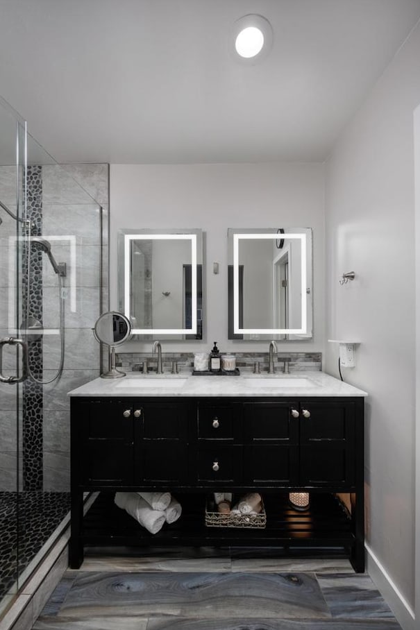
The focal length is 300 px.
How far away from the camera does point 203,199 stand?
222cm

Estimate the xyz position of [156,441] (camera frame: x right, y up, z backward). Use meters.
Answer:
(-0.28, -0.66, -1.56)

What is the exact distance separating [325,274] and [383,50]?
1.23 meters

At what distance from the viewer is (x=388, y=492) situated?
1.37 meters

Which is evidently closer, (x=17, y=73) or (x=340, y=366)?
(x=17, y=73)

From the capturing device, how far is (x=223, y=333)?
7.24ft

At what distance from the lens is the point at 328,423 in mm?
1540

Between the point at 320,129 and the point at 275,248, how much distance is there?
76 centimetres

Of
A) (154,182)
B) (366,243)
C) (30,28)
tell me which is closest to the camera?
(30,28)

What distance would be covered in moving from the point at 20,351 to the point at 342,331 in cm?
178

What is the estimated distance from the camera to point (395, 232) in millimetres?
1344

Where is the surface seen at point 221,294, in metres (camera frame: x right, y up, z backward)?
(0.08, 0.15, -2.21)

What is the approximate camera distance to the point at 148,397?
1.56 metres

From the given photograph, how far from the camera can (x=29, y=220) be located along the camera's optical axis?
1573 mm

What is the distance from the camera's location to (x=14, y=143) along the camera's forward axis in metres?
1.29

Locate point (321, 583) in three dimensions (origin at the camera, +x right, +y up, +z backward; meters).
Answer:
(0.55, -1.33, -1.46)

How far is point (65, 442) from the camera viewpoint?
2051 millimetres

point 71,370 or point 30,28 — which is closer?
point 30,28

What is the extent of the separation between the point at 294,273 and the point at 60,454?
2.08 m

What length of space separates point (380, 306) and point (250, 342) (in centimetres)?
93

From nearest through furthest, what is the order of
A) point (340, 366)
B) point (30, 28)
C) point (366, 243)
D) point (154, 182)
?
point (30, 28)
point (366, 243)
point (340, 366)
point (154, 182)

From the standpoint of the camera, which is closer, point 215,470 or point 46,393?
point 215,470

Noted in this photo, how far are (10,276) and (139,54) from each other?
111cm
